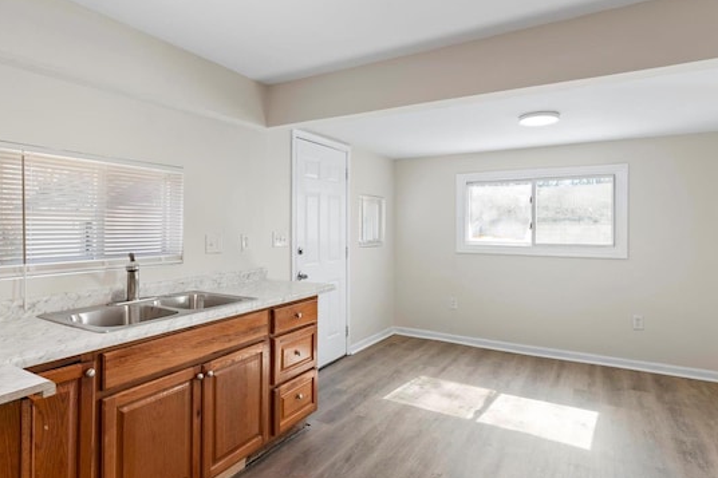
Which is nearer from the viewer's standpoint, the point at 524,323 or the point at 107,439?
the point at 107,439

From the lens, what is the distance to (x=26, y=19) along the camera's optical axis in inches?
69.8

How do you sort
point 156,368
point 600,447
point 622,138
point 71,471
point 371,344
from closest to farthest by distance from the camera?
point 71,471
point 156,368
point 600,447
point 622,138
point 371,344

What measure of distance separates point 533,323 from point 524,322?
0.31ft

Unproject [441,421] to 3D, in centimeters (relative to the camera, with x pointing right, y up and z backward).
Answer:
(56, -124, -300)

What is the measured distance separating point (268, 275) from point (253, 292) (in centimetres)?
75

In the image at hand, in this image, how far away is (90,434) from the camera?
61.9 inches

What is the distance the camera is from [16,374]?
1.25 meters

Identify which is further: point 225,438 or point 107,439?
point 225,438

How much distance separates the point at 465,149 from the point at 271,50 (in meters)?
2.75

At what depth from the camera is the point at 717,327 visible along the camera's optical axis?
151 inches

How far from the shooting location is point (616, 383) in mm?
3738

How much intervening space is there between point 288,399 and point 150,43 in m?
2.15

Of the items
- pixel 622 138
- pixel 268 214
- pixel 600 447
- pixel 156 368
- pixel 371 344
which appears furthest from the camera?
pixel 371 344

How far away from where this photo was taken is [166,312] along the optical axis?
86.0 inches

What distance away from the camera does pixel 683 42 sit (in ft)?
6.09

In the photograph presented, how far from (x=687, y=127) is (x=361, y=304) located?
338 cm

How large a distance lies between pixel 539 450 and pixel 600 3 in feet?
7.95

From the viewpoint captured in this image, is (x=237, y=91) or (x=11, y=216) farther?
(x=237, y=91)

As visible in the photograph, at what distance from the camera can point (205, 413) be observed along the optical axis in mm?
2032

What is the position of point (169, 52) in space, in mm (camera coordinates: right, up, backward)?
(-1064, 1046, -2373)

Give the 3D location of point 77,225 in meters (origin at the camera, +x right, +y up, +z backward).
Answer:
(-1.39, 0.07, -2.12)

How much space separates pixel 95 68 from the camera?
2.03 meters
